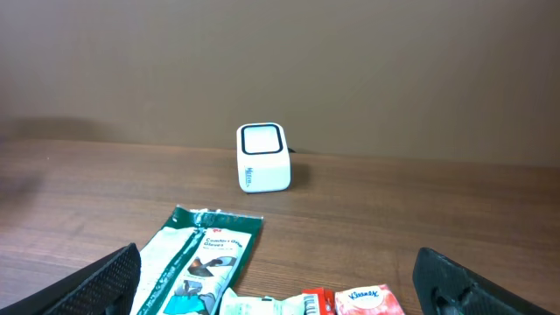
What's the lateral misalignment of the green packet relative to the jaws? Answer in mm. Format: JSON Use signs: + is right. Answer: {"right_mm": -100}
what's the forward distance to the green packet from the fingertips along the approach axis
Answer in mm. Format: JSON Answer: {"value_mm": 190}
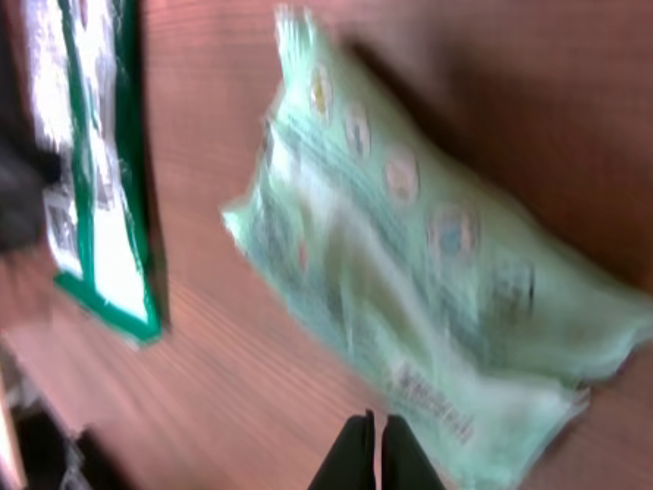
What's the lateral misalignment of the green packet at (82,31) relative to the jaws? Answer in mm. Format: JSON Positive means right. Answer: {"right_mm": -156}
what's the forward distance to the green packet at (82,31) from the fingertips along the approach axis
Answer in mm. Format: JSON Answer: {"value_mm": 204}
